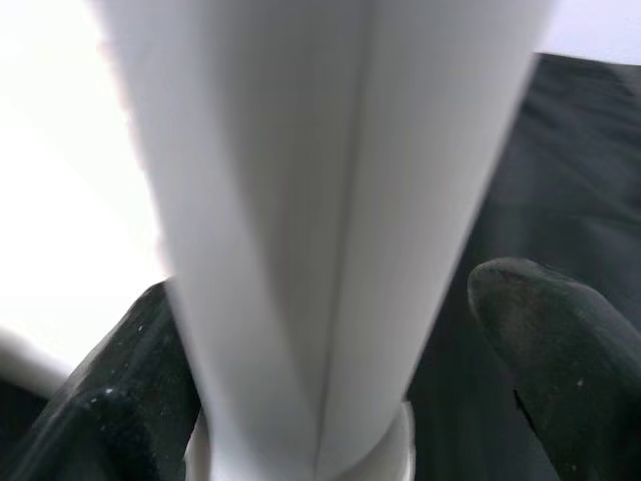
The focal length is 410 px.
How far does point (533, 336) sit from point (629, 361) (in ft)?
0.052

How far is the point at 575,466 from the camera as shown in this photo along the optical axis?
6.4 cm

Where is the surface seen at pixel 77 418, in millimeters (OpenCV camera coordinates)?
(-32, 25, 54)

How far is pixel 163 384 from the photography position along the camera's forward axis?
0.223 ft

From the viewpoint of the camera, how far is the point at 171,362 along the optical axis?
6.8cm

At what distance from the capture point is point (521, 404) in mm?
91

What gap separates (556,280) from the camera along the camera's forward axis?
0.076 metres

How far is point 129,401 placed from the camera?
6.1cm

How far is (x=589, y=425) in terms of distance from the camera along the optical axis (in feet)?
0.203

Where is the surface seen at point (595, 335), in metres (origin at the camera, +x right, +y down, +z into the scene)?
(0.045, 0.016, 0.066)

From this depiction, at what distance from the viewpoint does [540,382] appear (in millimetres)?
74

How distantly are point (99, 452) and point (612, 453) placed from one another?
7.1 cm

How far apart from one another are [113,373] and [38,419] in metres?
0.010

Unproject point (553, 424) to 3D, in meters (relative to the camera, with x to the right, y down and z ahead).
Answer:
(0.040, 0.033, 0.070)

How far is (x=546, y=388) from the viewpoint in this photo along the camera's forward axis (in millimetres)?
73

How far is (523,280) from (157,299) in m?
0.068
